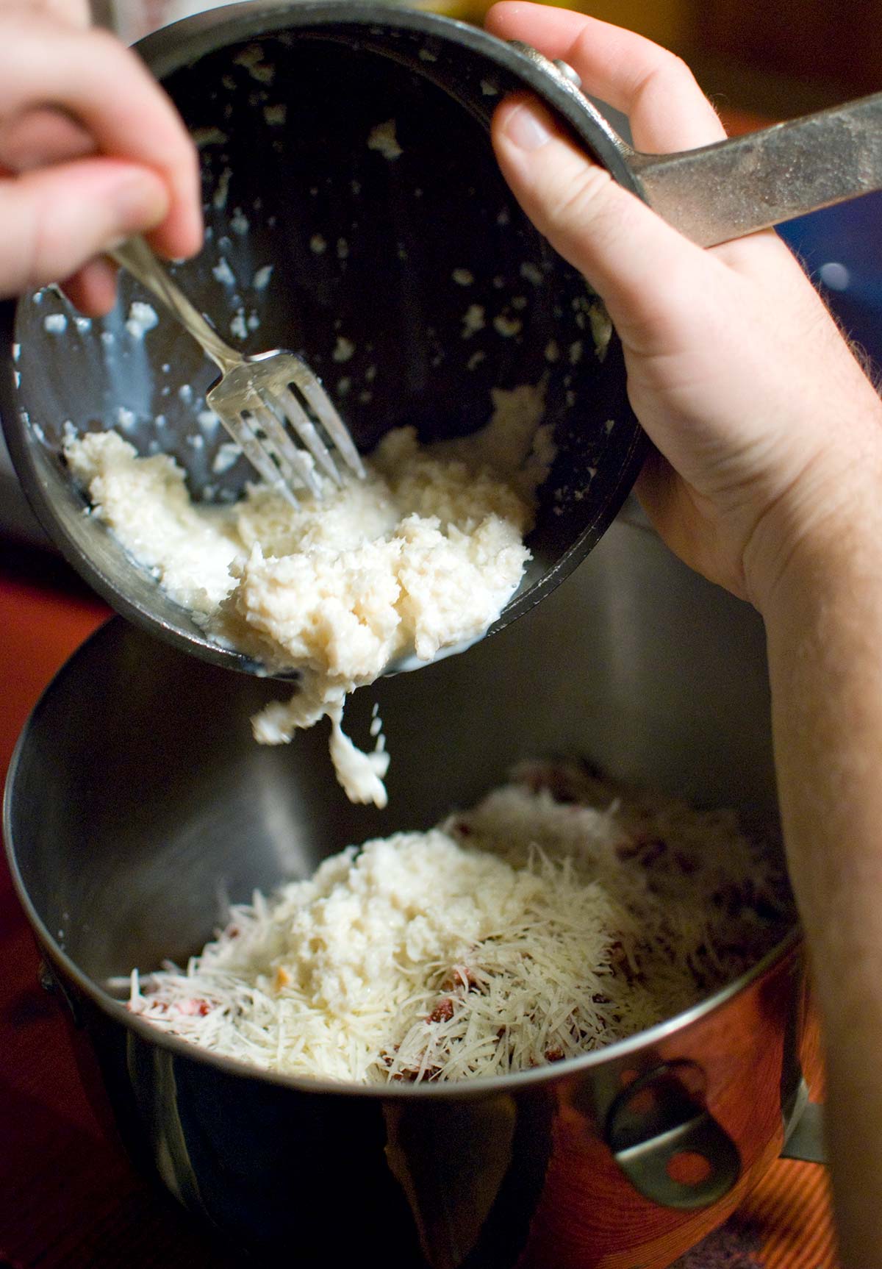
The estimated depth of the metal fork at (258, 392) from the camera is 41.5cm.
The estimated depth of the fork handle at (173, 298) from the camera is 35.4cm.
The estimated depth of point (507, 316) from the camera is 44.7cm.
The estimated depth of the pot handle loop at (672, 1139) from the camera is 34.8cm.
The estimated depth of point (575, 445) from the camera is 43.2cm.
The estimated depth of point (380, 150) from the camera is 42.2cm.
